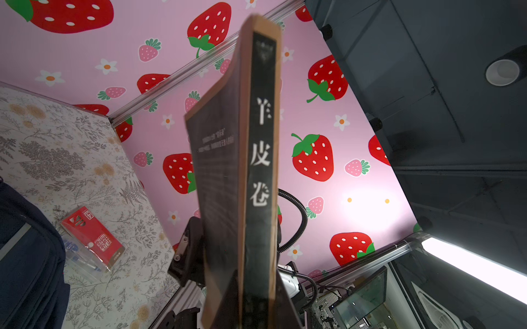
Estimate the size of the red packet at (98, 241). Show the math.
Real size ≈ 16.2 cm
Endpoints: (71, 214), (116, 260)
Size in pixels = √((116 − 71)² + (260 − 214)²) = 64 px
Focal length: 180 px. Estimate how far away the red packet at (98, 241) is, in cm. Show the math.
Distance from the camera = focal length × real size / size in pixels = 180 × 16.2 / 64 = 45.6 cm
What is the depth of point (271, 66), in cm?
6.0
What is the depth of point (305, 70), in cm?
74.6
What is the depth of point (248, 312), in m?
0.06
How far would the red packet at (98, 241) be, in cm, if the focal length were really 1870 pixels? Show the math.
Distance from the camera = focal length × real size / size in pixels = 1870 × 16.2 / 64 = 473.3 cm
